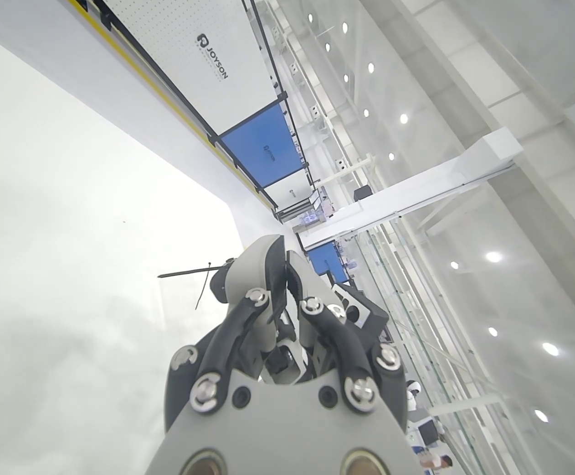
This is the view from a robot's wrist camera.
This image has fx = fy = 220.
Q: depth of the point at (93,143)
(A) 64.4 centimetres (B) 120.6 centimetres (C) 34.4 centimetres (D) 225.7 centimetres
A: C
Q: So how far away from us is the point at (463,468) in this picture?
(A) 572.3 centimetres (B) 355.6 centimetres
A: B
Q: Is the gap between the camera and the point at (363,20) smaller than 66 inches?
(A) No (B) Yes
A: A
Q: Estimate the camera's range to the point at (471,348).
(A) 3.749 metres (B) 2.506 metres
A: A
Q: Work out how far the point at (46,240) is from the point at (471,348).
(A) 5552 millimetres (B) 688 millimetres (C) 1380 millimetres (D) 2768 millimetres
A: A
